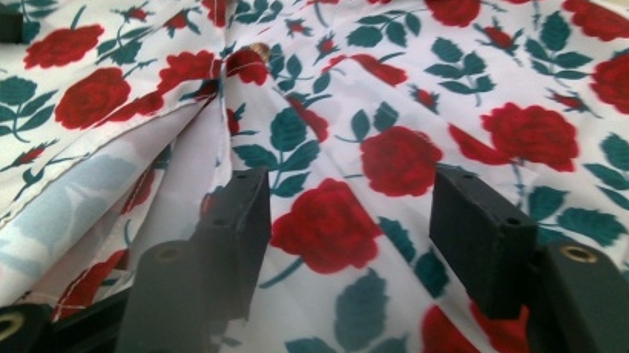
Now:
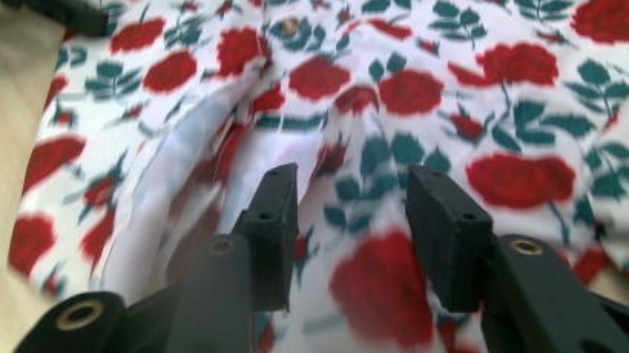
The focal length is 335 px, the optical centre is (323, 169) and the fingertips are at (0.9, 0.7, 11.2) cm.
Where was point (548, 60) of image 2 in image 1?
[566, 132]
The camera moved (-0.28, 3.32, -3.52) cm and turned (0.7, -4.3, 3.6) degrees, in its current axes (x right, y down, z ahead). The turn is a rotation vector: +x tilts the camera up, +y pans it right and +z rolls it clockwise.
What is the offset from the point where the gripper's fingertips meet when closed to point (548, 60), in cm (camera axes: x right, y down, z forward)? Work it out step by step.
Same point in image 1: (566, 132)
Lens distortion: small
With the camera's turn undone = (566, 132) rotated by (-0.7, 4.3, -3.6) degrees = (603, 117)
Shift in y = 117 − 60 = 57 px
Pixels from centre = 117 − 169 = -52 px
Depth = (focal length × move down − pixels from centre × move ahead) ÷ shift = (335 × 3.32 − (-52) × (-3.52)) ÷ 57 = (1112.2 − 183.04) ÷ 57 = 929.16 ÷ 57 = 16.3 cm
Right of the camera ≈ 11.1 cm
Down from the camera ≈ -5.4 cm
Offset = (right, down, depth) − fingertips = (11.1, -5.4, 16.3) − (0.9, 0.7, 11.2) = (10.2, -6.1, 5.1) cm
If I closed now, would that point be between the fingertips? no
